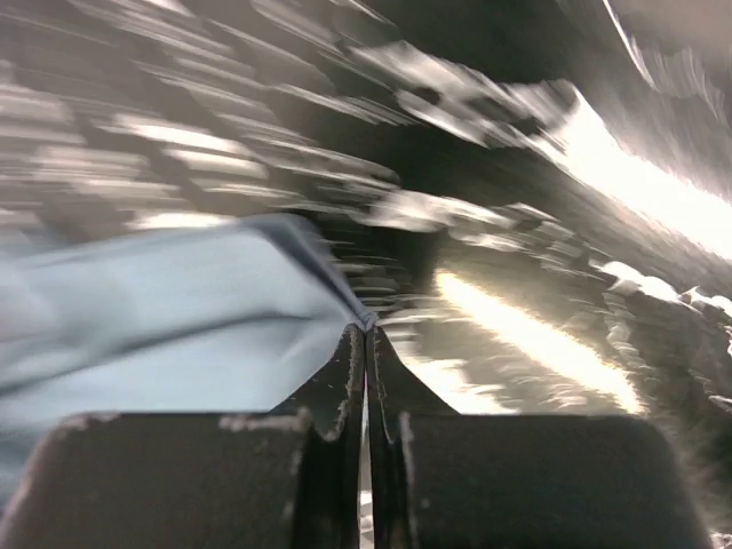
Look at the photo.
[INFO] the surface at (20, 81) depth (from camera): 249 mm
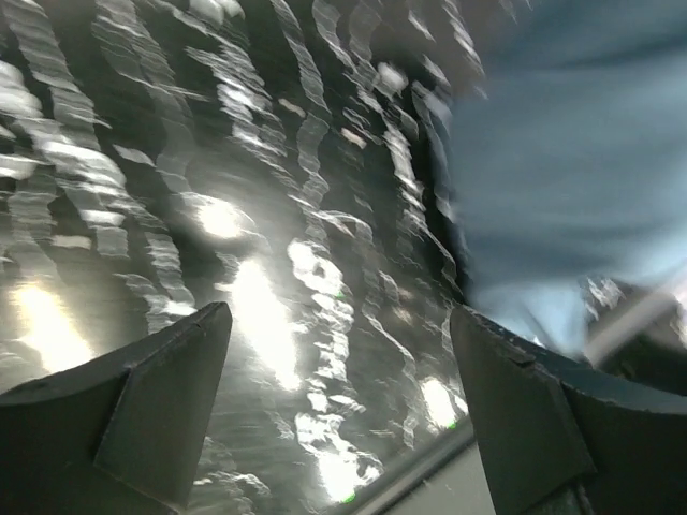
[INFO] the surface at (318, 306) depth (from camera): 300 mm
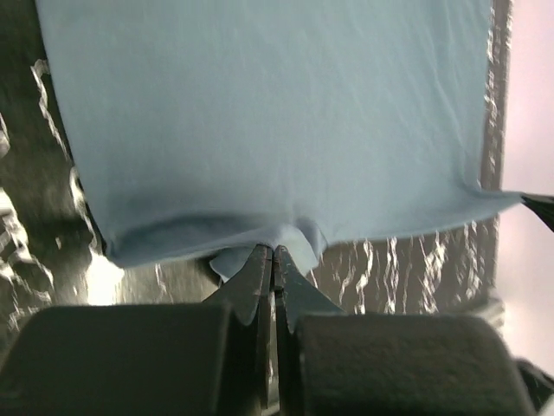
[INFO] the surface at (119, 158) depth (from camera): 225 mm
